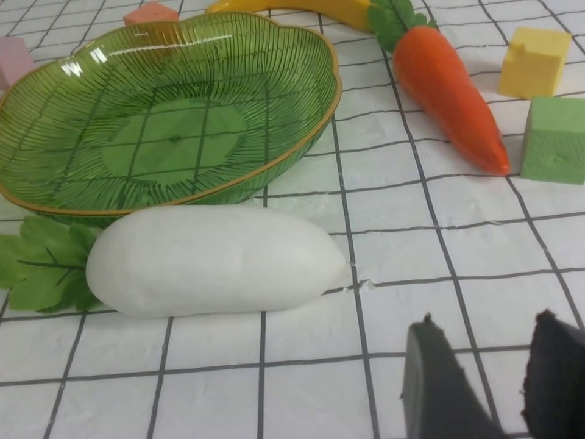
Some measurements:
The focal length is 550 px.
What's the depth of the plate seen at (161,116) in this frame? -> 431 mm
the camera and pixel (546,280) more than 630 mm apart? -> No
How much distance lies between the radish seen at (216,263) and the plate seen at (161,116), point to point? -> 218 mm
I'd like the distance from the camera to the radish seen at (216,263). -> 251 mm
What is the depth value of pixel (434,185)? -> 332 mm
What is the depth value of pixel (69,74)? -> 444 mm
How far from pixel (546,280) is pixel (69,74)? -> 378 mm
